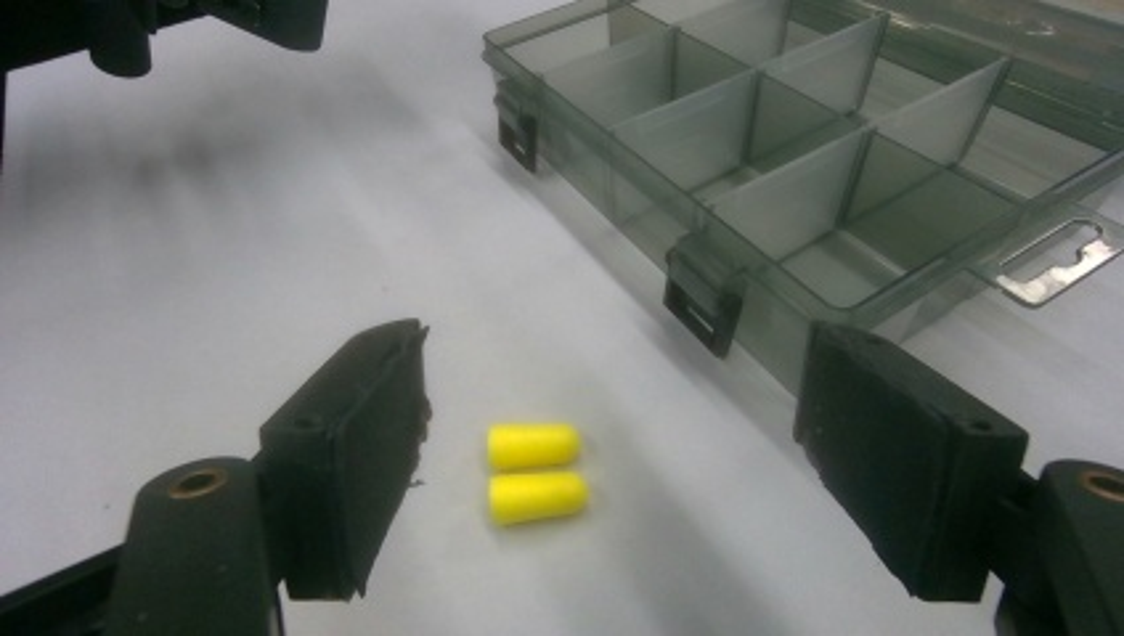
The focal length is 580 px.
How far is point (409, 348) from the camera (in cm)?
8.7
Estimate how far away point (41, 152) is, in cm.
30.8
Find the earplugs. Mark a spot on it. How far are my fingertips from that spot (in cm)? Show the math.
Where the fingertips would meet: at (606, 352), depth ≈ 11.2 cm
Earplugs: at (531, 475), depth ≈ 14.9 cm
Forward = object depth - fingertip depth = 14.9 - 11.2 = 3.7 cm
Right of the fingertips ≈ -1.7 cm
Down from the fingertips ≈ 3.4 cm
Total distance = √(forward² + right² + down²) = √(3.7² + (-1.7)² + 3.4²) = 5.3 cm
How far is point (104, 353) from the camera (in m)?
0.21
